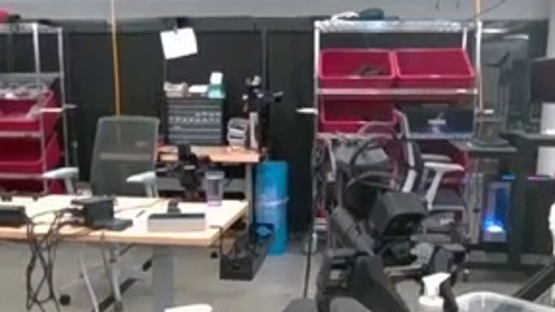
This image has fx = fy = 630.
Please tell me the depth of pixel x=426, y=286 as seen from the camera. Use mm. 703
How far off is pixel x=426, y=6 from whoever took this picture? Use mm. 5434
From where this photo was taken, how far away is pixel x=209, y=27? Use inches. 200.0
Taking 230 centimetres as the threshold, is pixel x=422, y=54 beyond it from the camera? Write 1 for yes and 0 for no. 1
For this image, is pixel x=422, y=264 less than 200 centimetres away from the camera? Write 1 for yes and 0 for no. 1
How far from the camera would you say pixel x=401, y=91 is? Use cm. 478.9
